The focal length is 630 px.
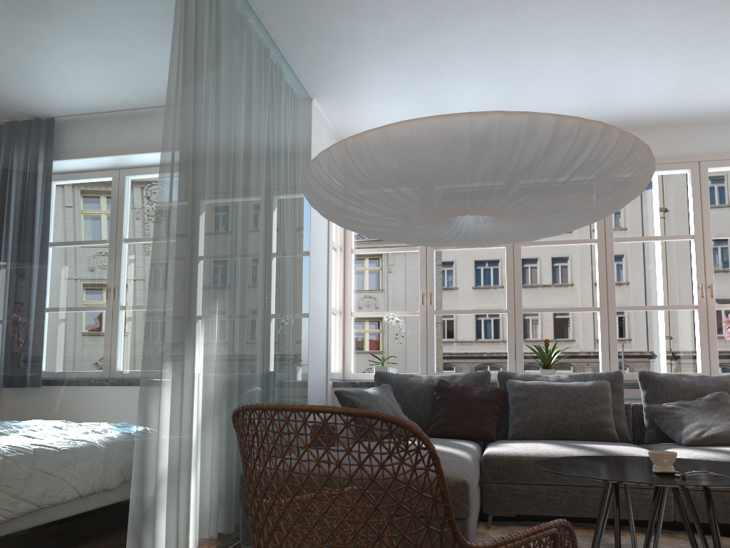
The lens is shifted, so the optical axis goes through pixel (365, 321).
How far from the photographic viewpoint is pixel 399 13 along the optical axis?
136 inches

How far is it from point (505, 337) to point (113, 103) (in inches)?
2324

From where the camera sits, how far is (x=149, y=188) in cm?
236

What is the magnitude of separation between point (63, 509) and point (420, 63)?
3.27 m

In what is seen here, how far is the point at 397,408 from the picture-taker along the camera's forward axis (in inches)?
165

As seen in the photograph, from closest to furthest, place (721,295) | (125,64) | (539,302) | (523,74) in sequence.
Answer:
1. (125,64)
2. (523,74)
3. (721,295)
4. (539,302)

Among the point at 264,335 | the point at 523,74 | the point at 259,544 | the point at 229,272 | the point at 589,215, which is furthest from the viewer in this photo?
the point at 523,74

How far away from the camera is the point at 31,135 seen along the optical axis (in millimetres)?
1772

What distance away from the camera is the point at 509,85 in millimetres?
4251

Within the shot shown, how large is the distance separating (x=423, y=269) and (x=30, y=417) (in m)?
3.72

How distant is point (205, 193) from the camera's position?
2816 millimetres

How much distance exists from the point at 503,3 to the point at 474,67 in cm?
67

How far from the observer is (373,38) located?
368cm

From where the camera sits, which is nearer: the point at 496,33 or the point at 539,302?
the point at 496,33

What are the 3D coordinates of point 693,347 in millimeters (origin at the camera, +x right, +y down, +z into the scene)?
(25647, 2000, 49143)

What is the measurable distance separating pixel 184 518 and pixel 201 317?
2.76 ft

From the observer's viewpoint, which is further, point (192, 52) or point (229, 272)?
point (229, 272)

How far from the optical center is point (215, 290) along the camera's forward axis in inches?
114

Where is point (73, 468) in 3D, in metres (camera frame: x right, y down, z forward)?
(-0.89, 0.45, 1.92)

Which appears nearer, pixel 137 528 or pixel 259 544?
pixel 259 544

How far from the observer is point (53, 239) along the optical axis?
185 cm

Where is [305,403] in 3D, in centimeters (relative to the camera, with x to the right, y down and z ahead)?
(-40, 54, 418)

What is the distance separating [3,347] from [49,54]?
87cm
